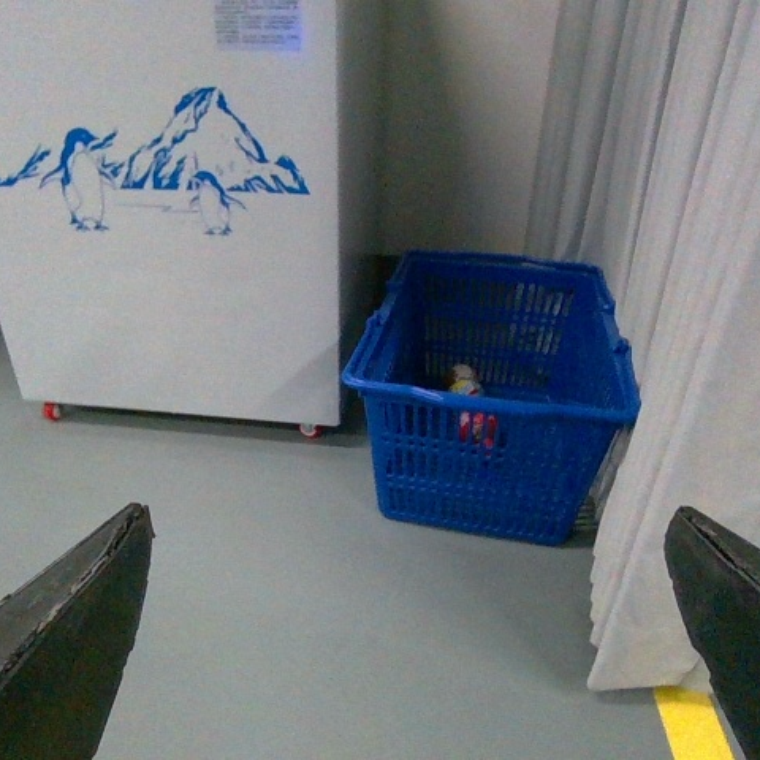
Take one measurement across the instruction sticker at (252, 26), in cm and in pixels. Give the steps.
Real size: about 9.5 cm
Edges: (216, 26), (301, 26)
Size in pixels = 301 - 216 = 85 px
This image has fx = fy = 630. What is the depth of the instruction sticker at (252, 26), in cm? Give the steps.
Depth = focal length * real size / size in pixels = 630 * 9.5 / 85 = 70.4 cm
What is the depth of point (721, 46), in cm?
48.0
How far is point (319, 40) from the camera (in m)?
0.687
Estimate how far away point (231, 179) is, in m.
0.779
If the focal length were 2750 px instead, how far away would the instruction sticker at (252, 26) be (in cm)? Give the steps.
Depth = focal length * real size / size in pixels = 2750 * 9.5 / 85 = 307.4 cm
